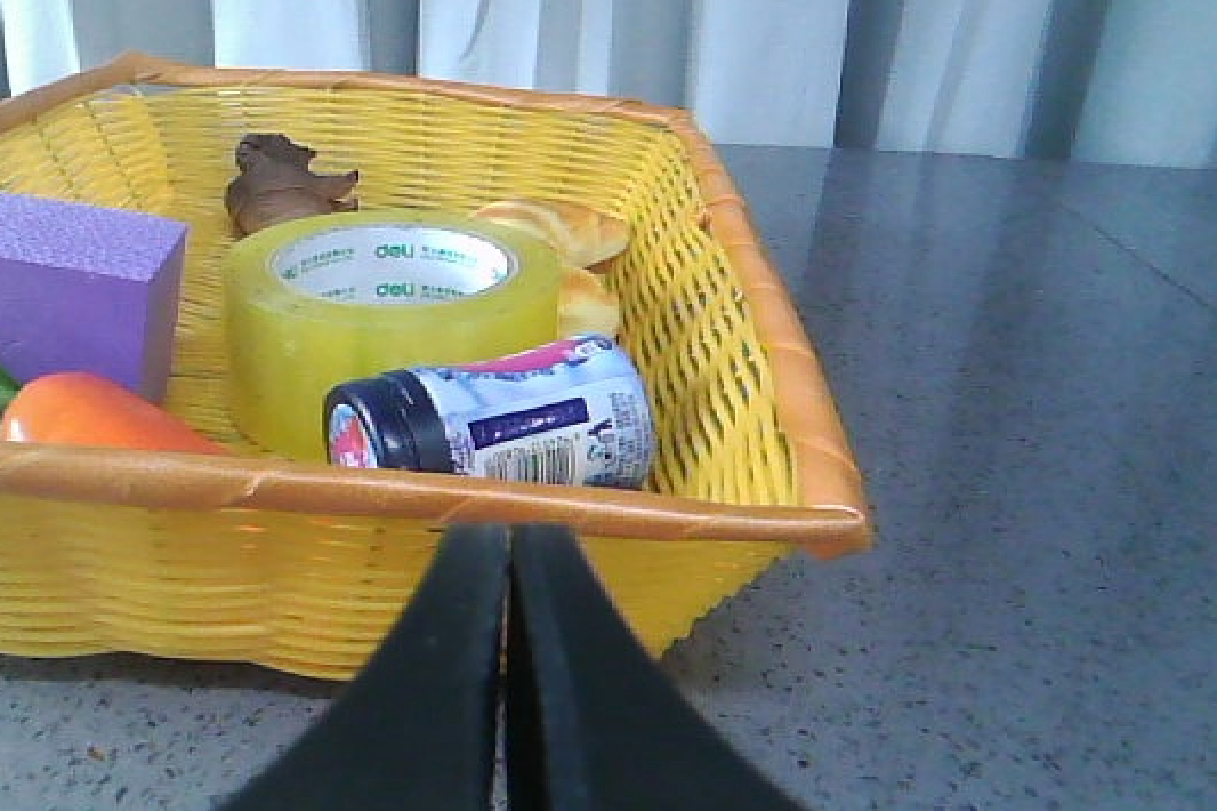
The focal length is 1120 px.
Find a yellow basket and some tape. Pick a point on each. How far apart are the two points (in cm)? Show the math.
Yellow basket: at (3, 547), depth ≈ 23.3 cm
Tape: at (339, 279), depth ≈ 39.8 cm
Offset across the image ≈ 7.7 cm
Depth offset = 39.8 - 23.3 = 16.5 cm
Distance = √(offset across the image² + depth offset²) = √(7.7² + 16.5²) = 18.2 cm
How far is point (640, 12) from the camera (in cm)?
73.7
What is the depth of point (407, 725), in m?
0.075
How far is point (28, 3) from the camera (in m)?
0.721
